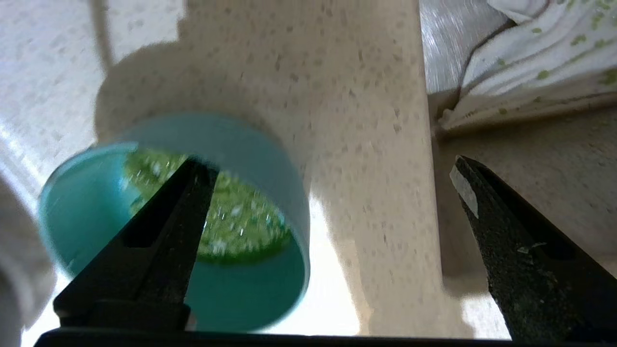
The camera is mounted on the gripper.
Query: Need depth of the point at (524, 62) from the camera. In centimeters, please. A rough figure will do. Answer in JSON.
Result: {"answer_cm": 32}
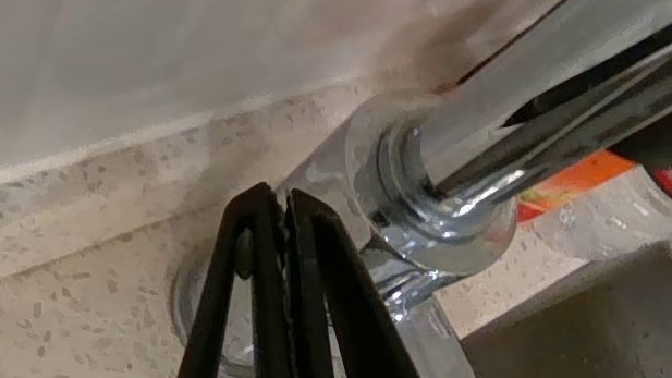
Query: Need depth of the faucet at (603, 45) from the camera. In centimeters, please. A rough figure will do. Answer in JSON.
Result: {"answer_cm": 11}
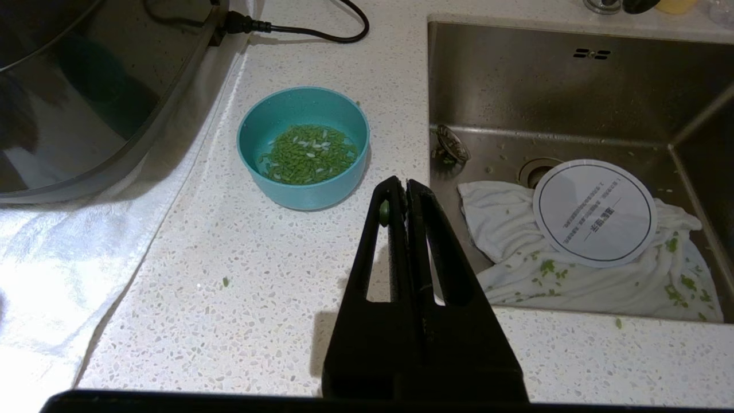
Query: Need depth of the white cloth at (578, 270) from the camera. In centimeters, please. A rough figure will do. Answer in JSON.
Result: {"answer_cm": 54}
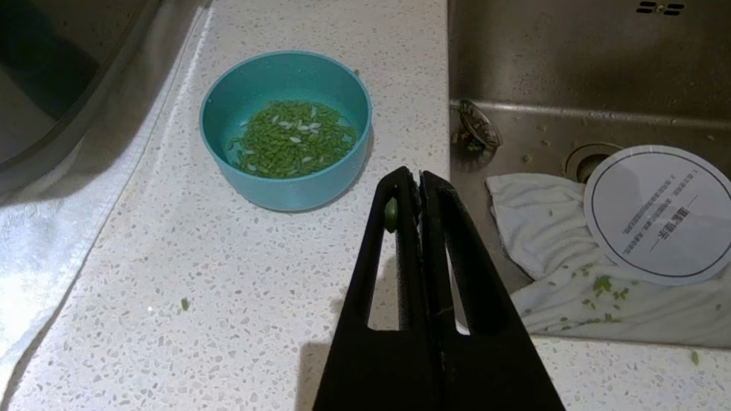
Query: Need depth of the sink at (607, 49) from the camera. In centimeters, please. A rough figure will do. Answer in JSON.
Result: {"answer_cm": 58}
